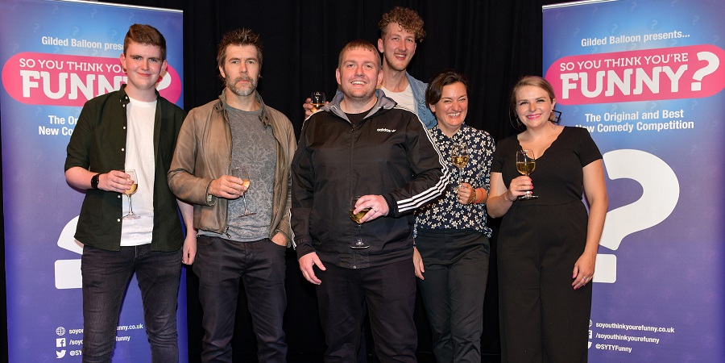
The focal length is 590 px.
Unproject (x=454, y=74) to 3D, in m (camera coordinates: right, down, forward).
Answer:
(0.55, -0.63, 3.53)

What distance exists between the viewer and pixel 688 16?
3.85m

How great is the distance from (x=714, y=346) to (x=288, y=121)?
3.04 meters

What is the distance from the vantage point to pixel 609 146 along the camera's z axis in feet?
13.3

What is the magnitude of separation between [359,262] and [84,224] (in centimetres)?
153

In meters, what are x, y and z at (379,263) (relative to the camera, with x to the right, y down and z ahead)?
(0.08, 0.39, 2.85)

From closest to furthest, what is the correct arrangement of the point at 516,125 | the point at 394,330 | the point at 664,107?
1. the point at 394,330
2. the point at 664,107
3. the point at 516,125

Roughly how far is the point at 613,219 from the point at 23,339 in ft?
13.2

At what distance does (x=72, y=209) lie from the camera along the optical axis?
404 cm

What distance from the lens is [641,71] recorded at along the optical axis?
3.92 meters

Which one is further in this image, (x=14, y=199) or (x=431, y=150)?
(x=14, y=199)

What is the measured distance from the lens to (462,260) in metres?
3.34

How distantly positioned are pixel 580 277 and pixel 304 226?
1428mm

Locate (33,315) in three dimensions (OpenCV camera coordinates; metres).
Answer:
(-2.18, 0.88, 3.94)

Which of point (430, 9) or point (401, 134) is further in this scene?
point (430, 9)

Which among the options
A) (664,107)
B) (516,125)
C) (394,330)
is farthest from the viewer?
(516,125)

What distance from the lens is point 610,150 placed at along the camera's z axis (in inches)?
160

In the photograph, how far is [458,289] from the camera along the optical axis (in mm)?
3312

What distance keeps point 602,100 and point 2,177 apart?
13.9 feet

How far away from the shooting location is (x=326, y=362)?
2.99 meters

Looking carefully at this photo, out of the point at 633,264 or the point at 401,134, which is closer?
the point at 401,134

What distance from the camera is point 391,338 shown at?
286 centimetres

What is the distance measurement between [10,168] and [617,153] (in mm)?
4054
